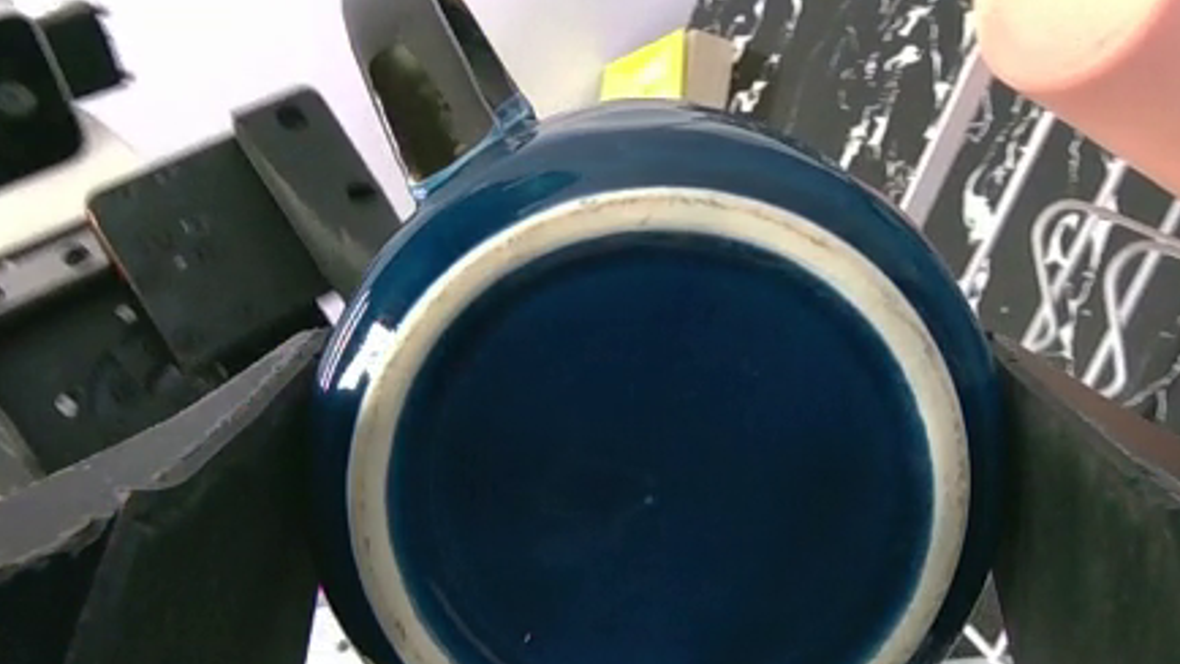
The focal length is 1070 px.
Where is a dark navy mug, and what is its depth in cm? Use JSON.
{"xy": [656, 461], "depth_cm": 11.9}
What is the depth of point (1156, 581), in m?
0.087
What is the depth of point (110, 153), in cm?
26.2
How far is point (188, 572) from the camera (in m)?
0.092
